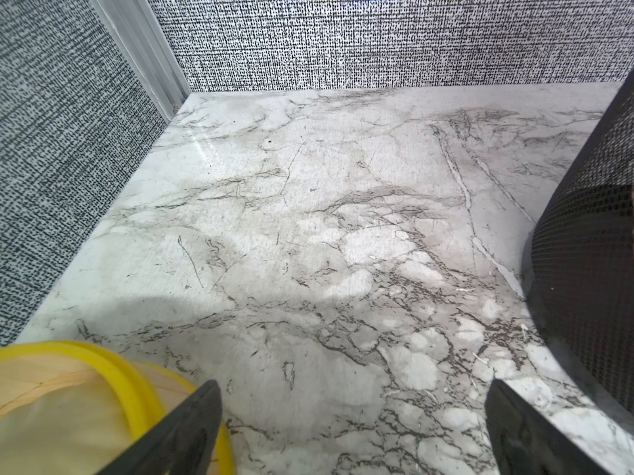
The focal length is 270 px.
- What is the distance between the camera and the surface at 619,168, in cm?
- 11.1 cm
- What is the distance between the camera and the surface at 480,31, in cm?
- 32.0 cm
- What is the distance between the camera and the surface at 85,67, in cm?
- 34.4 cm
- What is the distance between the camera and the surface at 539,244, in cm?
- 16.5 cm
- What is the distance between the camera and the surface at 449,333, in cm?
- 16.2 cm
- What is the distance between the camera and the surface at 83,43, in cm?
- 34.3 cm
